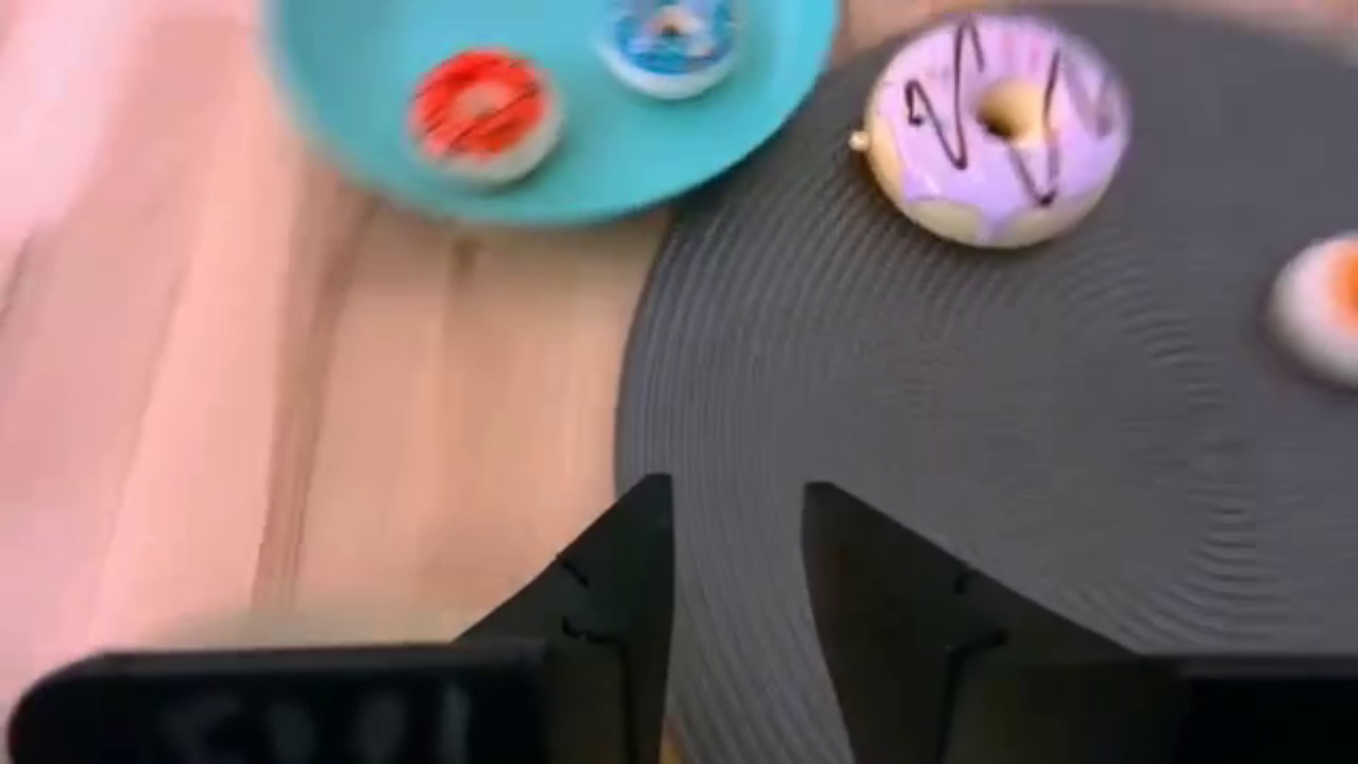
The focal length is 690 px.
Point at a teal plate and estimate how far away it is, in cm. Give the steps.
Location: (643, 147)
Edge pixels: (293, 112), (792, 112)
Apparent span = 792 - 293 = 499 px
Real span ≈ 17.5 cm
Distance from the camera = focal length · real span / apparent span = 690 · 17.5 / 499 = 24.2 cm
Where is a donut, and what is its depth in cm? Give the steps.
Location: (991, 136)
Edge pixels: (887, 64), (1101, 193)
Apparent span = √((1101 - 887)² + (193 - 64)²) = 250 px
Real span ≈ 8.3 cm
Distance from the camera = focal length · real span / apparent span = 690 · 8.3 / 250 = 22.9 cm
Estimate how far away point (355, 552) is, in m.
0.20
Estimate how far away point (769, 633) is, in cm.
19.8
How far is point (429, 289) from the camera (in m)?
0.23
